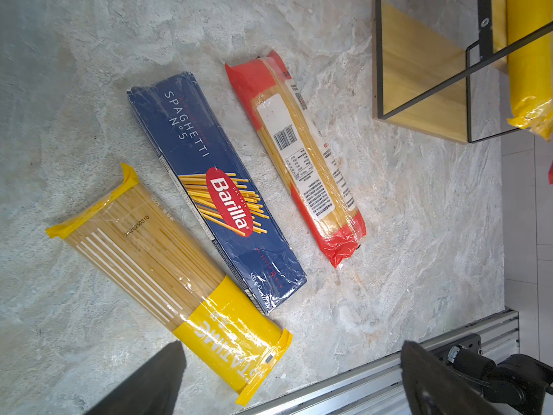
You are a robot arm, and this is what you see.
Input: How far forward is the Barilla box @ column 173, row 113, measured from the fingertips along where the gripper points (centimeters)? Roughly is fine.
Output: 20
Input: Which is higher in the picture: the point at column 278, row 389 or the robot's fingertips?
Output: the robot's fingertips
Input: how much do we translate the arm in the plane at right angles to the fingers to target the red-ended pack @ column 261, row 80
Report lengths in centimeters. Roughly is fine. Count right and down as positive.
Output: [-4, -10]
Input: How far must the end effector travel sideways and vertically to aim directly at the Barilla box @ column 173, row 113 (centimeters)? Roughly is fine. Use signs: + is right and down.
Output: [-13, -7]
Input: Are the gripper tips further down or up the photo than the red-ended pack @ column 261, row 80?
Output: down
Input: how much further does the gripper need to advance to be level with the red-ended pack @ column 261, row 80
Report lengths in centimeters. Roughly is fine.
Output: 28
